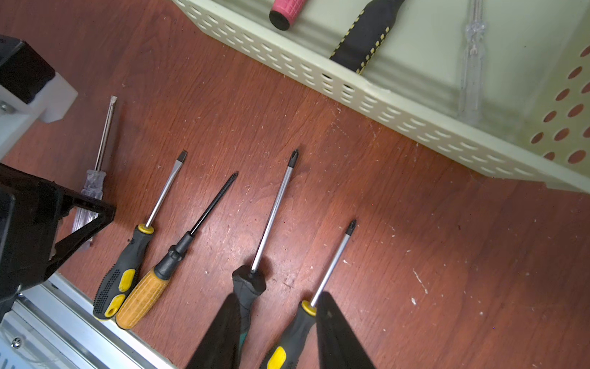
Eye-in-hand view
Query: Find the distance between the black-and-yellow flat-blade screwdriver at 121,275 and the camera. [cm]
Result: About 20.9 centimeters.
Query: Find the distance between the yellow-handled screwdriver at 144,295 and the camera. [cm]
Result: About 20.7 centimeters.
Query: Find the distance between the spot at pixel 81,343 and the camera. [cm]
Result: About 23.7 centimeters.
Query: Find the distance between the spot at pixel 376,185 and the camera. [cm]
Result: About 19.9 centimeters.
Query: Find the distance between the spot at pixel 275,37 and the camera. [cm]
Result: About 12.4 centimeters.
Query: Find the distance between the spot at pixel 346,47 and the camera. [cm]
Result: About 17.4 centimeters.
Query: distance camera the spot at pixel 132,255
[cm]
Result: About 21.1 centimeters.
